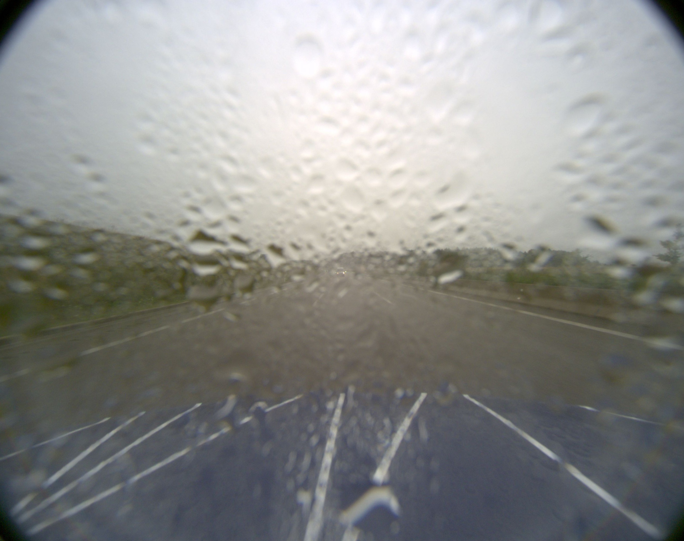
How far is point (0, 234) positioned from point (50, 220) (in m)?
4.25

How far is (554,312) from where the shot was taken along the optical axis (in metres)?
7.91

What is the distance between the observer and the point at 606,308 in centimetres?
653

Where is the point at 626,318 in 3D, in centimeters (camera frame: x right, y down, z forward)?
(714, 114, 607)

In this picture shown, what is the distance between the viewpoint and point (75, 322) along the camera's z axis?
9.68 metres

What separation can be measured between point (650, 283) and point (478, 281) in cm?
726

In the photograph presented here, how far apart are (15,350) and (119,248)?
1447 cm

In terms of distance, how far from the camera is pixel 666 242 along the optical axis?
23863 mm

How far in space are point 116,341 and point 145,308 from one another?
840 centimetres

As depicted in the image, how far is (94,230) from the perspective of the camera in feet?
57.6

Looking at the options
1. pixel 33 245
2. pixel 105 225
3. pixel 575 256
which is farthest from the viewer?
pixel 575 256

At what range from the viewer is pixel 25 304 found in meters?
8.97

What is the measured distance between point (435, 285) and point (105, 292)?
20023 mm

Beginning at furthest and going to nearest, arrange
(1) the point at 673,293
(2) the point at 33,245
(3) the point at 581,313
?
(2) the point at 33,245 > (3) the point at 581,313 > (1) the point at 673,293

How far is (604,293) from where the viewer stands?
22.8 feet

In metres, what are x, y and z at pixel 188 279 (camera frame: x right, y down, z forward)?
(-11.92, 0.45, 18.55)

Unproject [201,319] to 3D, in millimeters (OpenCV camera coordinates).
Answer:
(-5358, 1736, 9056)

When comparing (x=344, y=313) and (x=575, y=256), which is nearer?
(x=344, y=313)

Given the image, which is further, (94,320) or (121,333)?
(94,320)

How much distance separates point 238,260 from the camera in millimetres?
36409

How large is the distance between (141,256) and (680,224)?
48919 millimetres

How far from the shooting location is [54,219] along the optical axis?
1498cm

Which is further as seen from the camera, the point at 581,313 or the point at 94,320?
the point at 94,320
